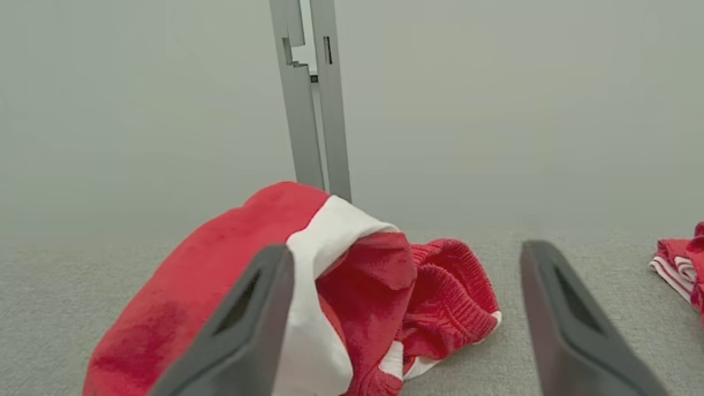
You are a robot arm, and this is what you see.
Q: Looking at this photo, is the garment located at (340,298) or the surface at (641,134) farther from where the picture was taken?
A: The surface at (641,134).
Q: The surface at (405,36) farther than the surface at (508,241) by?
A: 25.0cm.
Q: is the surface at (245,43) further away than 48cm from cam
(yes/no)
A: Yes.
